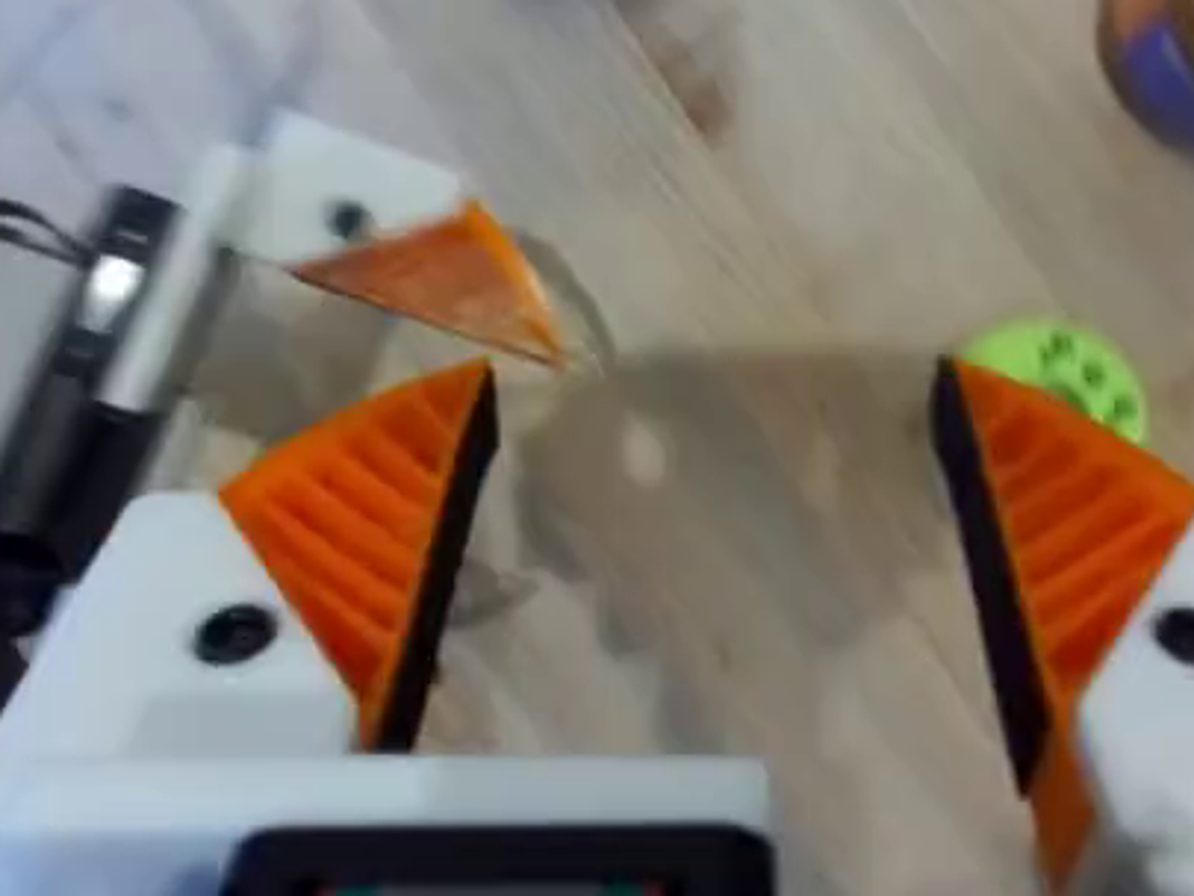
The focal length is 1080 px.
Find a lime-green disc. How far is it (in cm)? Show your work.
Position in the image: (1053, 355)
Opposite edges: (993, 329), (1144, 403)
Span in the image = √((1144 − 993)² + (403 − 329)²) = 168 px
True span ≈ 7.1 cm
Depth = focal length × true span / span in the image = 1080 × 7.1 / 168 = 45.6 cm
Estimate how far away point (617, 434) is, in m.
0.466
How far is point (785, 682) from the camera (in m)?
0.469
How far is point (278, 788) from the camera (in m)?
0.100
